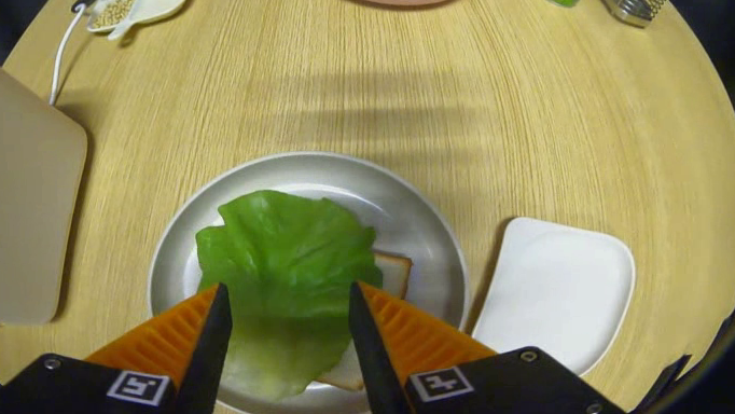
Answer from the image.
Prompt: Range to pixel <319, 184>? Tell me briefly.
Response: About 0.240 m.

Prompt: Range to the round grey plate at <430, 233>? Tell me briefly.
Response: About 0.227 m.

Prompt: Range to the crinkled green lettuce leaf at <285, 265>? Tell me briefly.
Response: About 0.197 m.

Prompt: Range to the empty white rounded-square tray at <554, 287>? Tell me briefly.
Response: About 0.228 m.

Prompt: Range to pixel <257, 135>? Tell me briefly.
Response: About 0.263 m.

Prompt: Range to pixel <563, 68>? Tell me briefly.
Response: About 0.283 m.

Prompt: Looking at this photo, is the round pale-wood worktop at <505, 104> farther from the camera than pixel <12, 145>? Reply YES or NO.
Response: YES.

